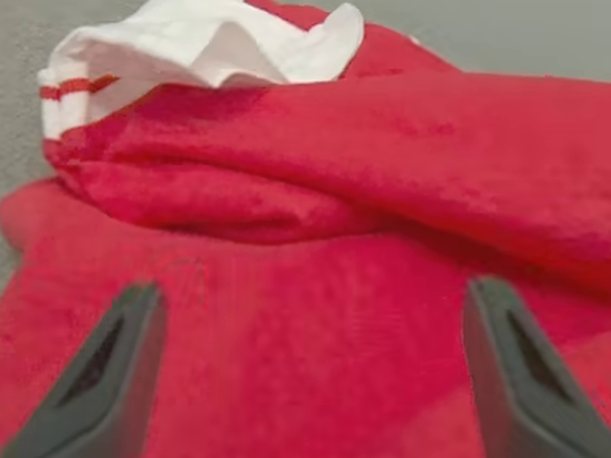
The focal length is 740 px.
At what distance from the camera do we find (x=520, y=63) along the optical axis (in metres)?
0.600

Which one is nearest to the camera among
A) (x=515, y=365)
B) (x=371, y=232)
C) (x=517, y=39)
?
(x=515, y=365)

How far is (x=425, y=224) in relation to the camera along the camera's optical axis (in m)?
0.203

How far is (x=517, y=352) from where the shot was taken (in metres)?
0.089

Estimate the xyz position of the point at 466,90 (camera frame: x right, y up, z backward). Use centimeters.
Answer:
(4.3, 3.7, -20.0)

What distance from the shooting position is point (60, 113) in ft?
0.632

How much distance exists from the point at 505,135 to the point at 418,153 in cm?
2.3

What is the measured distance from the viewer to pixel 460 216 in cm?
18.8

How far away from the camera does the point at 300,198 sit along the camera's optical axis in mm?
191

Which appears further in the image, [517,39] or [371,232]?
[517,39]

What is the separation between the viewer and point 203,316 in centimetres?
17.3

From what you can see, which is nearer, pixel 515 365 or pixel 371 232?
pixel 515 365

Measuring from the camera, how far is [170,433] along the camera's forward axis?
15.3 centimetres

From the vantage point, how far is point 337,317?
0.589 feet

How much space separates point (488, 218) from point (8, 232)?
0.408 ft

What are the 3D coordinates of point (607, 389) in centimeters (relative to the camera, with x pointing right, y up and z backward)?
(6.7, -3.6, -16.4)

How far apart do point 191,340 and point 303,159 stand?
0.054 metres

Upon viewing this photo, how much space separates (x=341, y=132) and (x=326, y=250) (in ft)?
0.102

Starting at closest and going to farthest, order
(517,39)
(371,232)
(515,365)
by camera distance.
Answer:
(515,365) → (371,232) → (517,39)

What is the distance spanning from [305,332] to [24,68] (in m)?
0.150

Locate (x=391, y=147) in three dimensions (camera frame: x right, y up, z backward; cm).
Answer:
(2.2, 2.1, -19.3)

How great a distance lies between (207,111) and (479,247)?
3.23 inches
